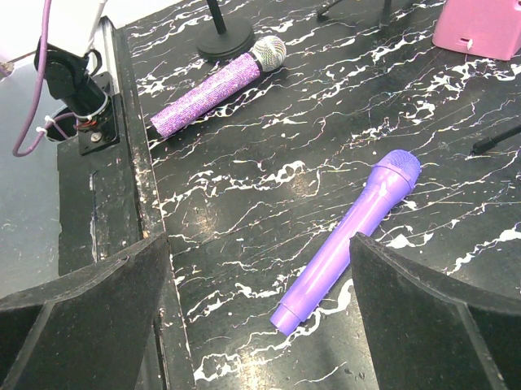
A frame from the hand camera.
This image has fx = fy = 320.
Prompt: Robot, how far are your fingertips from the violet microphone at <393, 176>? Use cm. Format: JSON
Response: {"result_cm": 23.5}

